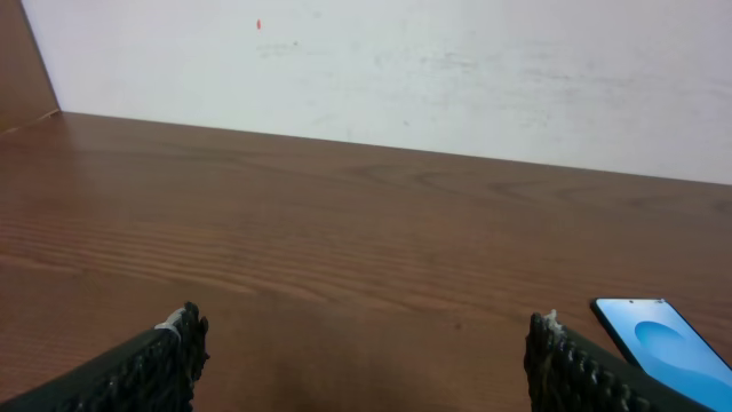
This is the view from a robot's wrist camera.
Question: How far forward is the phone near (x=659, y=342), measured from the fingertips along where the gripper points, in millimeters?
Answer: 154 mm in the pointing direction.

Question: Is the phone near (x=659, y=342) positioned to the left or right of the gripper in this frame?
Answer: My answer: right.

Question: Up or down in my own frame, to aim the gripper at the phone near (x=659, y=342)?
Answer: You'd move down.

